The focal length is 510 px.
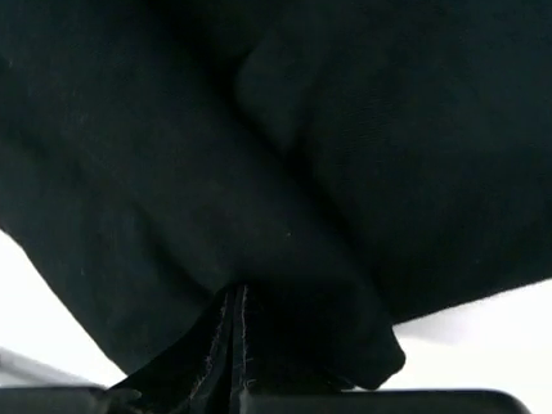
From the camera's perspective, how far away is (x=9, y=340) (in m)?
0.224

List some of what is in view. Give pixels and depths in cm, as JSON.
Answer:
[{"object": "black cloth", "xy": [228, 89], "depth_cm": 12.2}]

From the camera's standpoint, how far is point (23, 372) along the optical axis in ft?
0.765

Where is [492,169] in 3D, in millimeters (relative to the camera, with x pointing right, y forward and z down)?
(46, 110, -8)

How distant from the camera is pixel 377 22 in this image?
10.4 centimetres

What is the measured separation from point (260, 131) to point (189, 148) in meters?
0.018

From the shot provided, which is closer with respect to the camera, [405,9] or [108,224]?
[405,9]

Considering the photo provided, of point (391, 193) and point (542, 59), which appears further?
point (391, 193)

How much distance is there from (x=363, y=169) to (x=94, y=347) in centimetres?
14.4

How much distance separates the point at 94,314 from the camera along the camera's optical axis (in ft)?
0.511

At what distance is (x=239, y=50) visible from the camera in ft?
0.383

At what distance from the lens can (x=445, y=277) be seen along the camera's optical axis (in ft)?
0.414

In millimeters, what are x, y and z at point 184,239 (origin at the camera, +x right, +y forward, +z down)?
(-24, 133, 9)

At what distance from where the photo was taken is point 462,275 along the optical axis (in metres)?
0.125

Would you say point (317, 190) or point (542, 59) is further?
point (317, 190)

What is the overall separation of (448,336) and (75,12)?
0.416 feet

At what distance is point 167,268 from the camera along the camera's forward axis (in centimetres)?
14.1

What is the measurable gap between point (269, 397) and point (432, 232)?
9.5 cm
